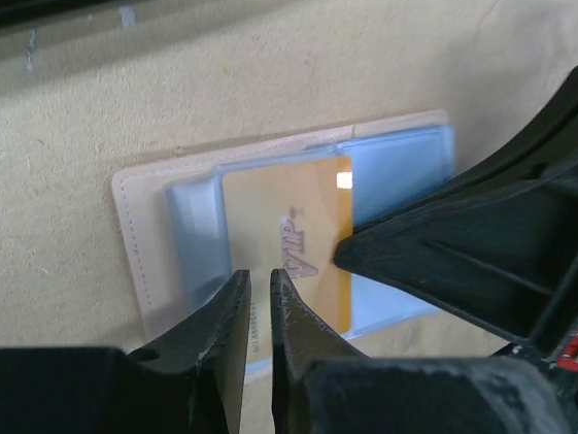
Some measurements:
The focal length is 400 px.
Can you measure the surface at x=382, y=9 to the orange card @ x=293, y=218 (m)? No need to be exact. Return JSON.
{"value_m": 0.10}
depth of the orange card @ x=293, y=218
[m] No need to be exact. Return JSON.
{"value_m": 0.16}
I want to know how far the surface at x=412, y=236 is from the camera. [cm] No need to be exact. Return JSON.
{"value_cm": 16}
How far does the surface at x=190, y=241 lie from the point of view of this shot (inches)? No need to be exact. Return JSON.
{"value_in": 6}
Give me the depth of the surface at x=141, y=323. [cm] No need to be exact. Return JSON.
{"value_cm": 15}
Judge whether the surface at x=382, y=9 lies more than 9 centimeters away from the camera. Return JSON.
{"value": true}
